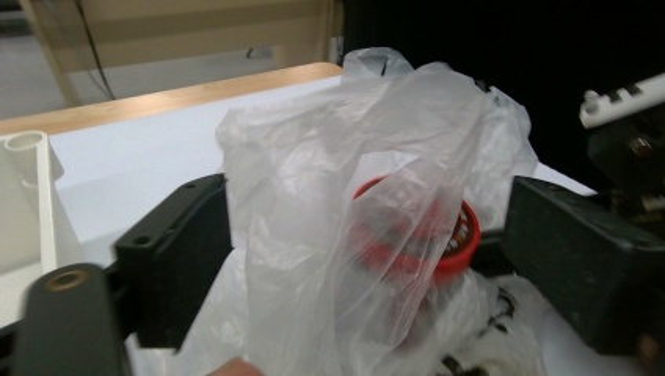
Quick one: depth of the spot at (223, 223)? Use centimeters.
~9.1 cm

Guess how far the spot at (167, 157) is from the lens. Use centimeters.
~31.2 cm

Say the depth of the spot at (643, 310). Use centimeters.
~6.5 cm

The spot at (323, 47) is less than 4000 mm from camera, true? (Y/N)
Y

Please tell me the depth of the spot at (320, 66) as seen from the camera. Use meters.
~0.558 m

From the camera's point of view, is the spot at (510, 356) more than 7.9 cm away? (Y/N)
Y

